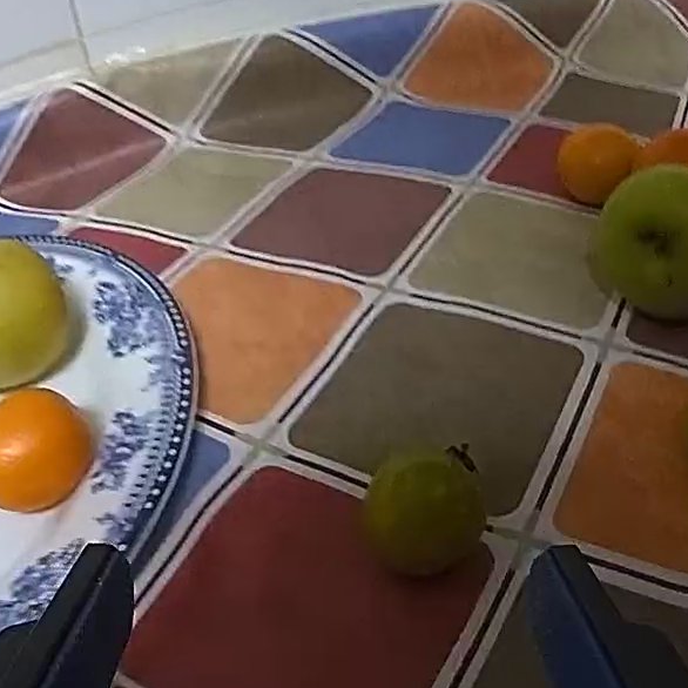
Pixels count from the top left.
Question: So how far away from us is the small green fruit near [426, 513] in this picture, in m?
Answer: 0.153

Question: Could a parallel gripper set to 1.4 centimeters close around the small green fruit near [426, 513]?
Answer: No.

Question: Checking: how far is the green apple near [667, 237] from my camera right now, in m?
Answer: 0.194

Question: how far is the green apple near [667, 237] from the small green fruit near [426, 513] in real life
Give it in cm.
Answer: 11.3

